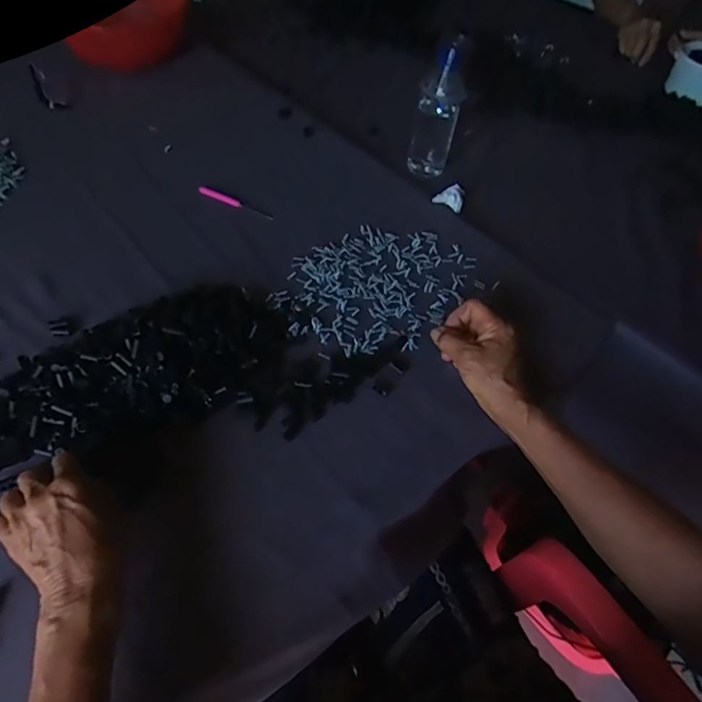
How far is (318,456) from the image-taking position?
0.463m

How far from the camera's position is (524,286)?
66.2cm

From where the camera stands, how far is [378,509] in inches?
16.85

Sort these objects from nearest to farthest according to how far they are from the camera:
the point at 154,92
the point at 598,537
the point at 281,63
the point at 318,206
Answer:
the point at 598,537 < the point at 318,206 < the point at 154,92 < the point at 281,63

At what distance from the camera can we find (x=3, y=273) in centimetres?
57.0

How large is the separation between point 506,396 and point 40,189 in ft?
2.083

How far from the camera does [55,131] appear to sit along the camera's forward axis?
2.436ft

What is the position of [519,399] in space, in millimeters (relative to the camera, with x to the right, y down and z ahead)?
(150, 43, 455)

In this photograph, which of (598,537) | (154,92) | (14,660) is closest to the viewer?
(14,660)

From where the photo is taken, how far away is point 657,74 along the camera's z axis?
1051 millimetres

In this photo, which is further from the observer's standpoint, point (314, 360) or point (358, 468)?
point (314, 360)

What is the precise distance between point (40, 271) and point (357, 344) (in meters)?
0.367

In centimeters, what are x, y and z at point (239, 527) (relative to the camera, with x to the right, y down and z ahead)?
(-8.9, 14.0, 40.7)

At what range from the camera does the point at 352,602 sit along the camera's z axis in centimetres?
41.2

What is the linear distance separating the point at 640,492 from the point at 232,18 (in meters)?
1.194

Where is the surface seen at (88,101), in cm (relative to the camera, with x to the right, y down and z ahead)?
(-40.8, -38.8, 79.5)

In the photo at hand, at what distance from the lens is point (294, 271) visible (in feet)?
1.989

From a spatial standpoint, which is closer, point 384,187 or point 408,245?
point 408,245

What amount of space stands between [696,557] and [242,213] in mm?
590

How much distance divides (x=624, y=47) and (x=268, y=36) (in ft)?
2.533

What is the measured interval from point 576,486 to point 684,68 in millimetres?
963

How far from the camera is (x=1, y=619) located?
359 millimetres

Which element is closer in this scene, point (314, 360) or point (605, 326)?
point (314, 360)
